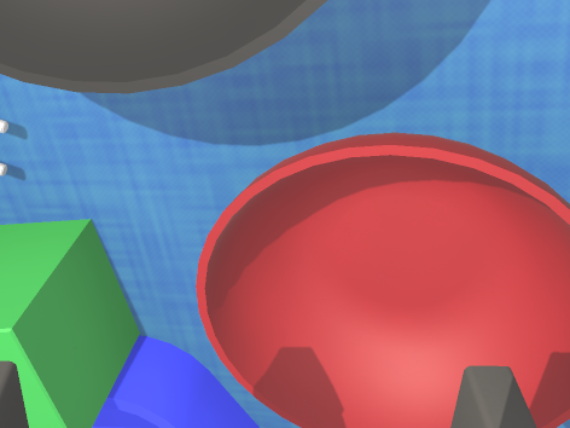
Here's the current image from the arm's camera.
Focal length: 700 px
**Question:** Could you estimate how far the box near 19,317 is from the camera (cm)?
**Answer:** It's roughly 22 cm from the lens.

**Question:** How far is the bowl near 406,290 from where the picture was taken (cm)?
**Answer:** It's about 25 cm away.

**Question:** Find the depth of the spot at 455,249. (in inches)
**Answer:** 9 in or so.

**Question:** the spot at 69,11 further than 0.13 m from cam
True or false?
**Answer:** True.

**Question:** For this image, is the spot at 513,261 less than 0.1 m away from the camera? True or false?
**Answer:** False.

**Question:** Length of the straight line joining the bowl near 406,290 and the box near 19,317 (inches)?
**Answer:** Looks like 5 in.

